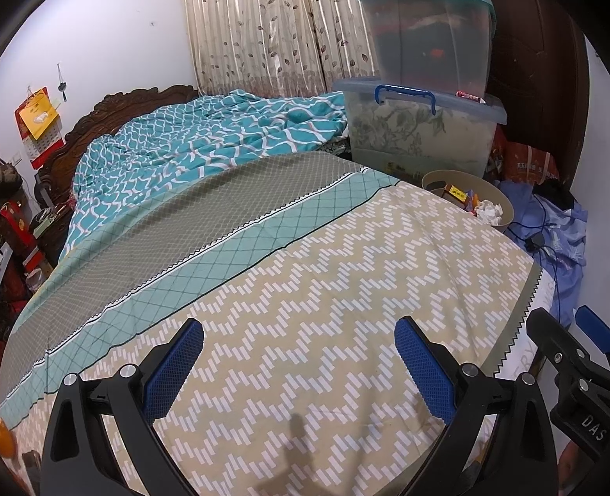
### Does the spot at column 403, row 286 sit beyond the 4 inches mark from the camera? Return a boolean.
true

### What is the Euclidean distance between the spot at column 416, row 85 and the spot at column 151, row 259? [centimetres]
72.3 centimetres

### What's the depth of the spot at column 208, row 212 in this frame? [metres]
0.430 metres

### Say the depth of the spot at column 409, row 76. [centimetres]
46.8 centimetres

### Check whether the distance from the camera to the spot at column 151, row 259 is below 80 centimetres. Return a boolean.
true

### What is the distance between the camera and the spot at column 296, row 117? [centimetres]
85.0 centimetres

